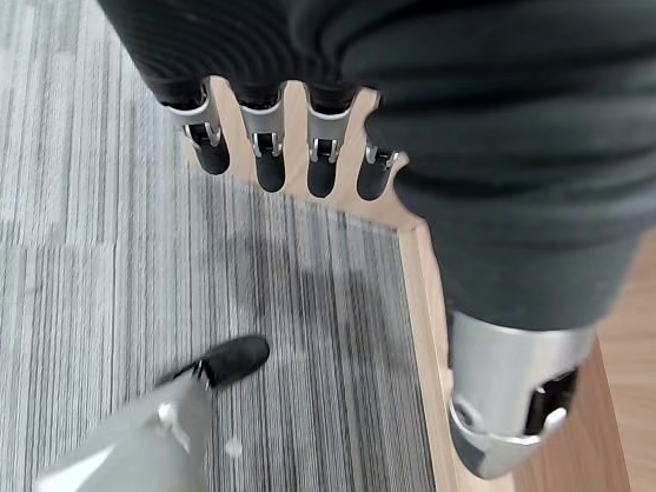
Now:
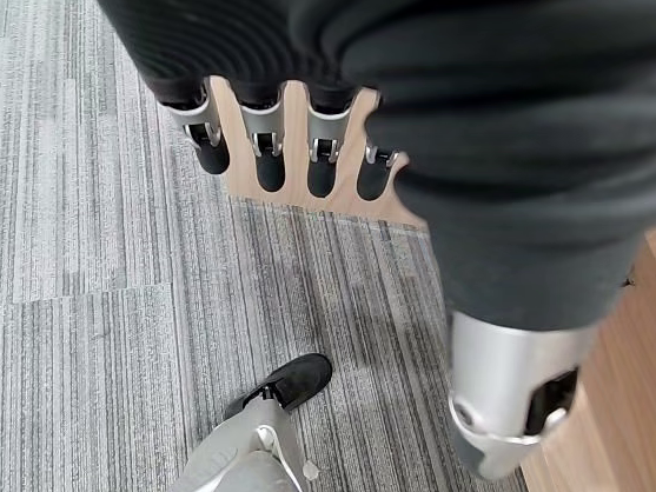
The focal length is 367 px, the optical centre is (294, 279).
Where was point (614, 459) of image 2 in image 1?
hidden
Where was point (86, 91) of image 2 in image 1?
[45, 22]
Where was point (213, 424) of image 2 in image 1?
[141, 394]
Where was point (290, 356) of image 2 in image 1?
[230, 334]
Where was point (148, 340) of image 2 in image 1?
[83, 302]
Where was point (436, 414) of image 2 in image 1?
[362, 403]
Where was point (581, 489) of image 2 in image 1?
[480, 486]
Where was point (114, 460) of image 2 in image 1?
[34, 422]
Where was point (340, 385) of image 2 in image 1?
[276, 368]
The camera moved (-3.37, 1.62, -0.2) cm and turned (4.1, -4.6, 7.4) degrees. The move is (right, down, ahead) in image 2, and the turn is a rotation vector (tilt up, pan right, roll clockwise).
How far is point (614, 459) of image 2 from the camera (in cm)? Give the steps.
In image 1: hidden, so can't triangulate
Estimated depth ~ 49.8 cm
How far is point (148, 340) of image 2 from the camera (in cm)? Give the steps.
In image 1: (83, 302)
Lens distortion: small
Corrected for the turn = (83, 302) rotated by (-4.1, 4.6, -7.4) degrees = (125, 351)
Shift in x = 125 - 148 = -23 px
Pixels from centre = 125 - 294 = -169 px
Depth = (focal length * move right - pixels from centre * move ahead) / shift = (367 * (-3.37) - (-169) * (-0.2)) / (-23) = (-1236.79 - 33.8) / (-23) = -1270.59 / (-23) = 55.2 cm
